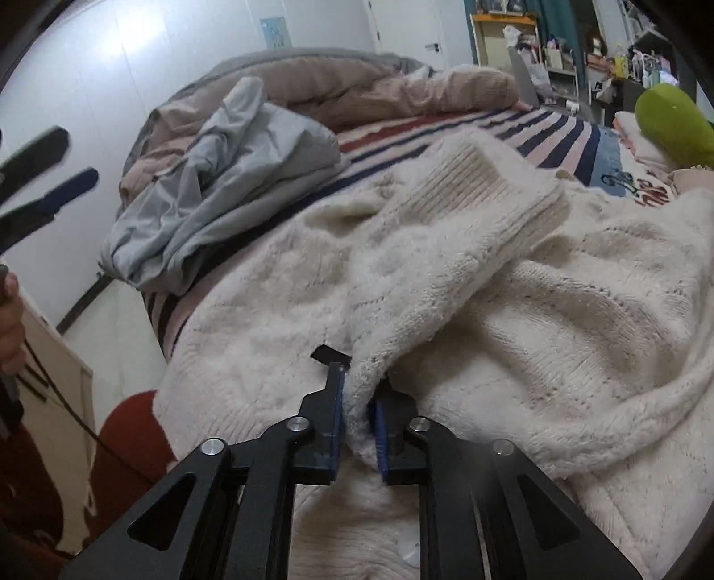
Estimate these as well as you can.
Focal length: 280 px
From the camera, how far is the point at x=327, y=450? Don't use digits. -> Seven centimetres
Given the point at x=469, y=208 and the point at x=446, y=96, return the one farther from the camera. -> The point at x=446, y=96
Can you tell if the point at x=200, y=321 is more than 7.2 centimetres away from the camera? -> Yes
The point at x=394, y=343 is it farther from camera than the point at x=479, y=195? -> No
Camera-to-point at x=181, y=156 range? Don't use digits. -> Thirty-seven centimetres
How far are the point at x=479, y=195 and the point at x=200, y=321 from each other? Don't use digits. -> Twenty centimetres
